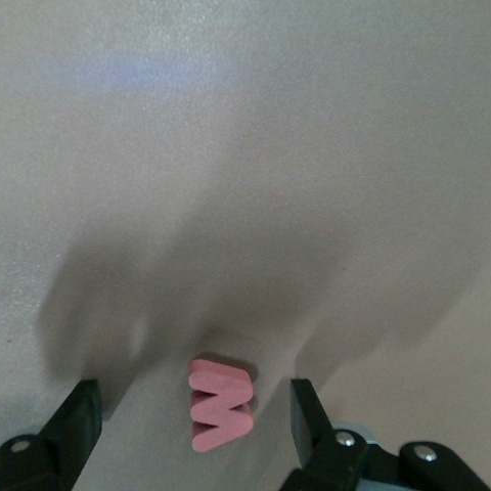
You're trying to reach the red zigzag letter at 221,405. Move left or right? right
